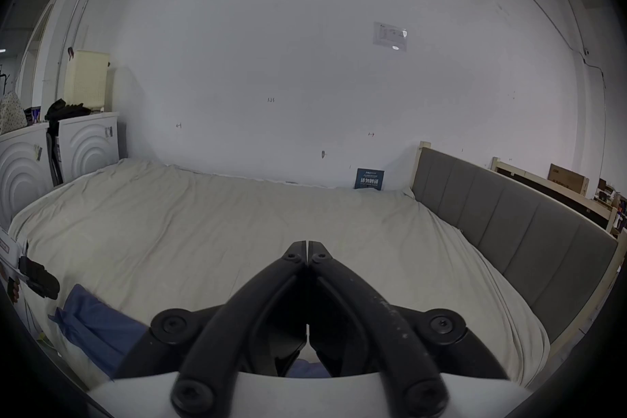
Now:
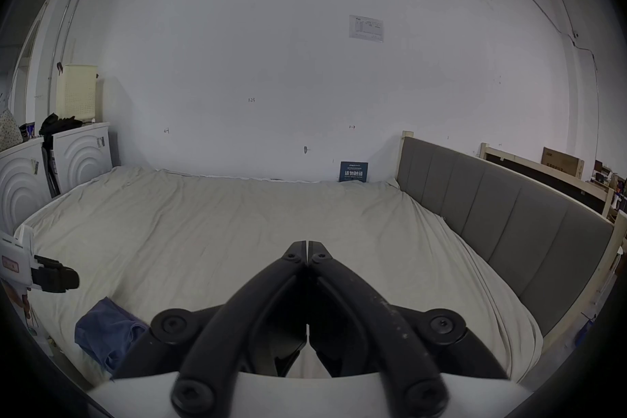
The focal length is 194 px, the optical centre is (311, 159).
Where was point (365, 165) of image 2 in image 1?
[381, 173]
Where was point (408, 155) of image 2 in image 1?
[425, 166]
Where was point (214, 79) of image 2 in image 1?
[233, 76]
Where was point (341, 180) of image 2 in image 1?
[356, 187]
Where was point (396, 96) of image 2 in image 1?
[415, 105]
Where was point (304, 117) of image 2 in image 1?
[324, 121]
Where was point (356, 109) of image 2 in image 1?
[376, 117]
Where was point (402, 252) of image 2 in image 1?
[423, 262]
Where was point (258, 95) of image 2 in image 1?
[278, 96]
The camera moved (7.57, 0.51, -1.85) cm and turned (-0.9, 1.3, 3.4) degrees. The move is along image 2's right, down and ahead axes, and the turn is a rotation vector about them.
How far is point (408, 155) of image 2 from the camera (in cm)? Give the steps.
Match in image 1: (425, 166)
Lens distortion: too large to triangulate
Depth: about 99.6 cm
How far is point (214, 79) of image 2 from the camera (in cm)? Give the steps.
Match in image 1: (233, 76)
Lens distortion: too large to triangulate
Depth: about 103.1 cm
